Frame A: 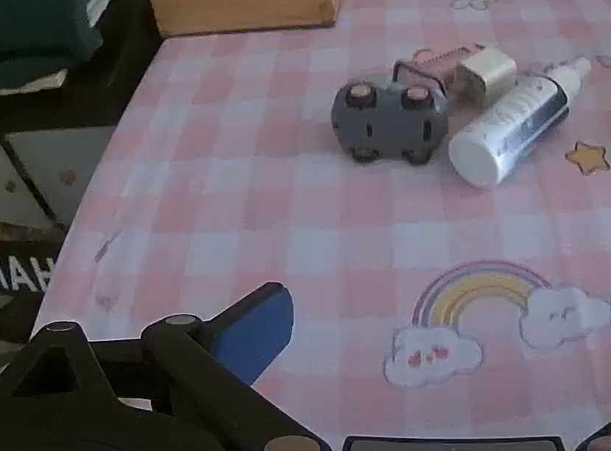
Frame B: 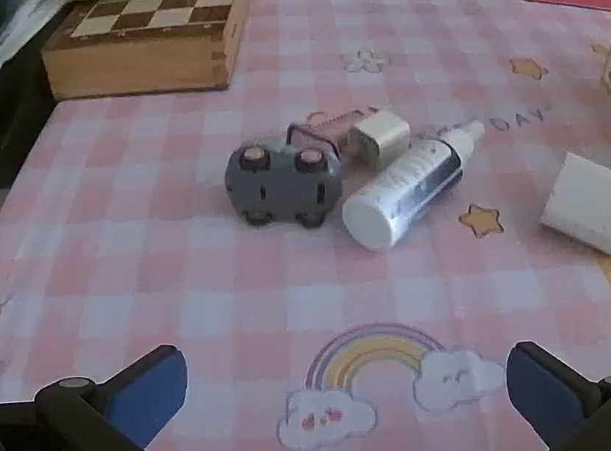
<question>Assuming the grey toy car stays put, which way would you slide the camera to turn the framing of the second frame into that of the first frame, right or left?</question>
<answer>left</answer>
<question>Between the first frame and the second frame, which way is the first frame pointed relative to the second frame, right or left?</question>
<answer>left</answer>
